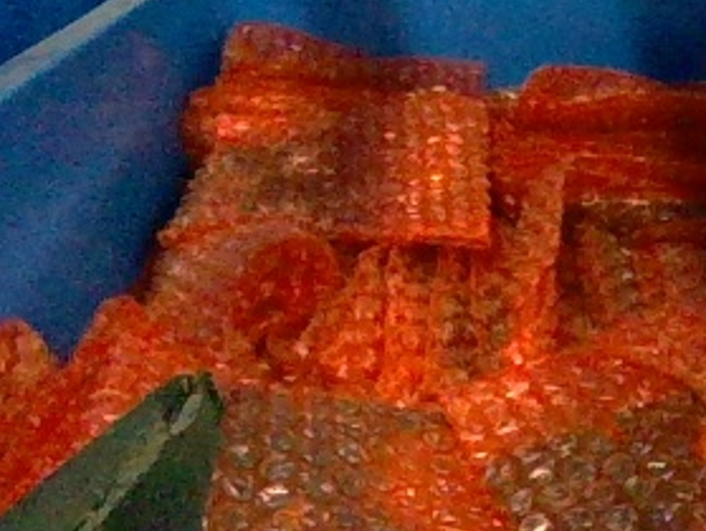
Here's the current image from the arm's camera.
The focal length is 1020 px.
(1) Figure out the depth difference between the spot at pixel <426, 221> and the closer spot at pixel <92, 433>
Solution: The camera's distance to the spot at pixel <426, 221> is greater than its distance to the spot at pixel <92, 433> by 0.143 m.
(2) Calculate the distance from the spot at pixel <426, 221> to the spot at pixel <522, 378>.
Solution: Going straight from the spot at pixel <426, 221> to the spot at pixel <522, 378> covers 0.118 m.
(3) Farther one, the spot at pixel <532, 135> or the spot at pixel <441, 527>?
Solution: Comparing the spot at pixel <532, 135> with the spot at pixel <441, 527>, the object at greater depth is the spot at pixel <532, 135>.
(4) Estimate the camera's range to the spot at pixel <158, 375>.
Solution: The estimated depth of the spot at pixel <158, 375> from the camera is 0.306 m.
